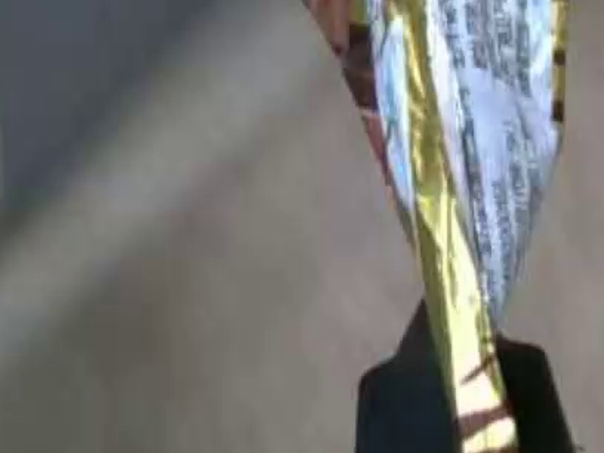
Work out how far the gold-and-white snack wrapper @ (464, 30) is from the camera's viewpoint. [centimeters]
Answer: 10.8
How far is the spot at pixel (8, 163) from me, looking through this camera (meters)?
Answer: 0.672
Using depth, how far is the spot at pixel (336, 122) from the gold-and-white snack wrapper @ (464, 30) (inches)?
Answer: 20.2
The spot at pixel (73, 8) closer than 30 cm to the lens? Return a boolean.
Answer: False
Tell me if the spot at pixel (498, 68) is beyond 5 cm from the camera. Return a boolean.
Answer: True
